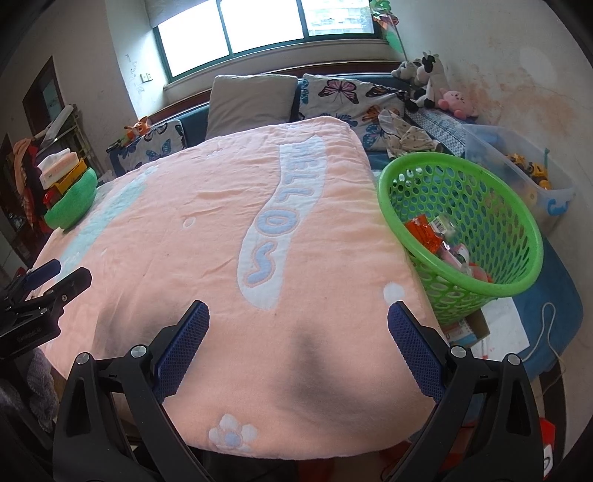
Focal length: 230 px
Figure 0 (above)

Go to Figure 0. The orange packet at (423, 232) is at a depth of 12.1 inches.
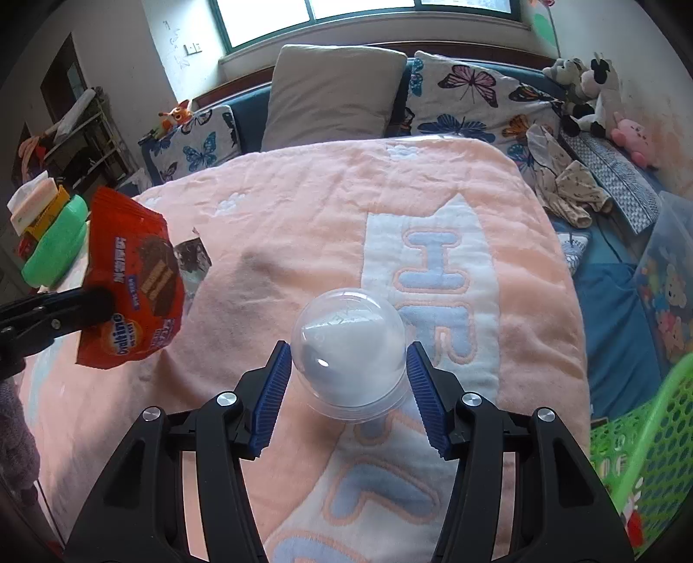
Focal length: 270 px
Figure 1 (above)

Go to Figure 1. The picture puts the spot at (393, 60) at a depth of 27.3 inches.
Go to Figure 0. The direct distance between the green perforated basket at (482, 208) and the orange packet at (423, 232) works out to 6.1 inches.
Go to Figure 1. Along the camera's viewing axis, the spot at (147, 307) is 4.8 inches out.
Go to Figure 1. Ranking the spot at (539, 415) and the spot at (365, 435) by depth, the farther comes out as the spot at (365, 435).
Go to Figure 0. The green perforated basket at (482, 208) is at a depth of 12.3 inches.
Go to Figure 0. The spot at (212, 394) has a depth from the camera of 5.9 inches.
